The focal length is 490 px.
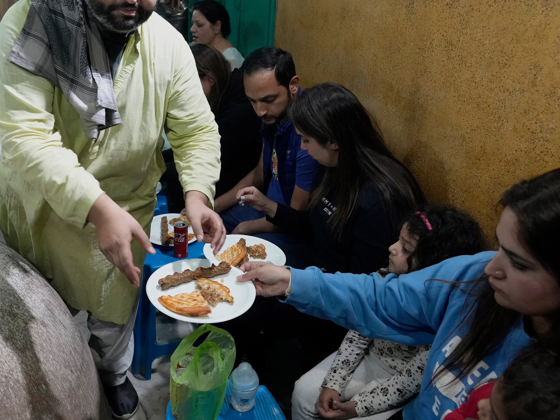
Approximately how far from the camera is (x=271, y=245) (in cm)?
242

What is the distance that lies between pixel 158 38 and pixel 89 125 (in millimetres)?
422

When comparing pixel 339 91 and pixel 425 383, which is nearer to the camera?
pixel 425 383

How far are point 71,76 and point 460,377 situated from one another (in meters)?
1.51

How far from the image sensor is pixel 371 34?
266 centimetres

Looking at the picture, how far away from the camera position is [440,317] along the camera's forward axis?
5.11 feet

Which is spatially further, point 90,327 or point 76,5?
point 90,327

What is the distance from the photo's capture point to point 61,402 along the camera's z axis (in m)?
1.56

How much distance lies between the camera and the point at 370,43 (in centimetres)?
268

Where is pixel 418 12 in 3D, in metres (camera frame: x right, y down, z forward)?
(0.65, -0.92, 2.22)

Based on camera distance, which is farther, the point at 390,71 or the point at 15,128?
the point at 390,71

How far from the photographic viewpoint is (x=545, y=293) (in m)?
1.14

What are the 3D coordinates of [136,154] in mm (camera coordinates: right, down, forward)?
(-544, -213, 1858)

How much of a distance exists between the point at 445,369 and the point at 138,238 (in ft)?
3.24

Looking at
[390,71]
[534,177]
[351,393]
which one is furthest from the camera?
[390,71]

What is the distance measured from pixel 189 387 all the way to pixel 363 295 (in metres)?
0.71

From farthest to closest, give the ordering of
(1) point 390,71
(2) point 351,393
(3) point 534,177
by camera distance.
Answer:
1. (1) point 390,71
2. (2) point 351,393
3. (3) point 534,177

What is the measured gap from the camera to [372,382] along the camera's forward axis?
1.87 metres

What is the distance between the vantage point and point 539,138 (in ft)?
5.14

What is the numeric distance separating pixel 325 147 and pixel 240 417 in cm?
118

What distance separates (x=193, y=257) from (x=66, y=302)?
0.63 m

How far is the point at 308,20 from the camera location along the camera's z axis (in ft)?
11.8

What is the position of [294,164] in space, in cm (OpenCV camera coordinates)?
(9, -26, 278)
